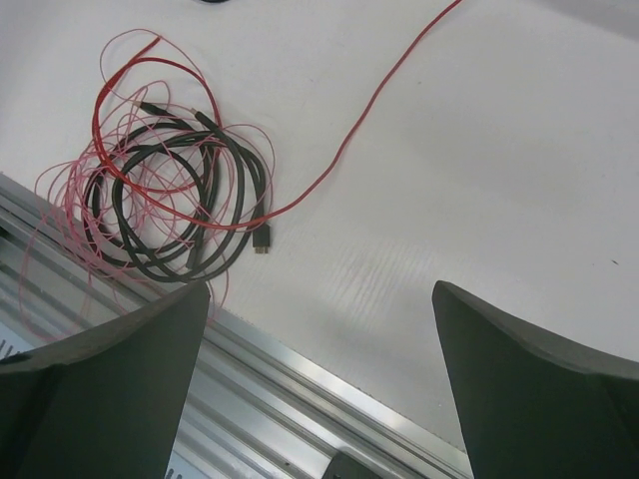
<question>What distance separates the point at column 293, row 375 from the camera, in m?</question>
<answer>0.329 m</answer>
<question>how far apart the point at column 470, row 282 and the point at column 293, row 375
(in m)</question>
<answer>0.165 m</answer>
<question>Which is further off, the point at column 486, row 277 or the point at column 536, row 425?</question>
<answer>The point at column 486, row 277</answer>
<question>depth of the point at column 386, row 101
(in m)</question>
<answer>0.347 m</answer>
<question>Say the depth of the point at column 241, row 416. (in m)</question>
<answer>0.331 m</answer>
<question>Estimate the camera's range to the point at column 322, row 311. (in m)</question>
<answer>0.331 m</answer>
<question>What's the depth of the point at column 470, row 282 in this frame, in m?</question>
<answer>0.311 m</answer>
